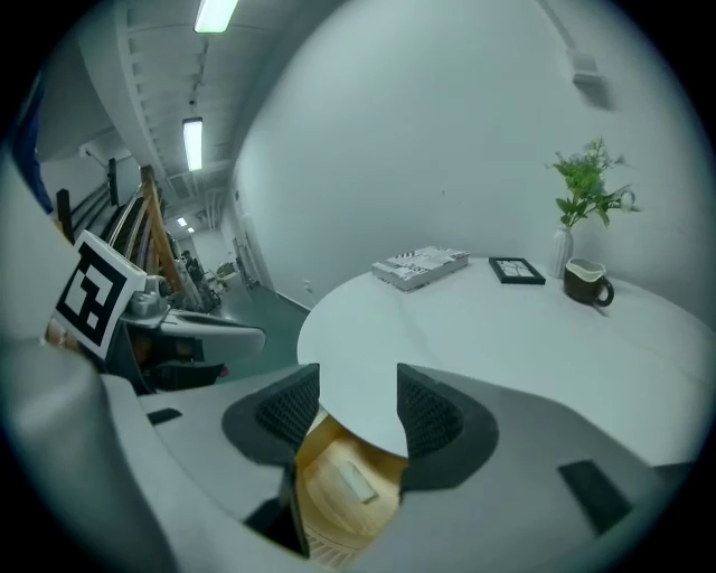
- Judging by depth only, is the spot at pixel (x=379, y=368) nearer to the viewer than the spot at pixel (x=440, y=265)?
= Yes
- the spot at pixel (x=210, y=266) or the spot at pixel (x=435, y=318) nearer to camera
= spot at pixel (x=435, y=318)
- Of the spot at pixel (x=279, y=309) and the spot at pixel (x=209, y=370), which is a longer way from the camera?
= spot at pixel (x=279, y=309)
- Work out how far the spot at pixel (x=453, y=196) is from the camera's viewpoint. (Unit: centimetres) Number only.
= 48.2
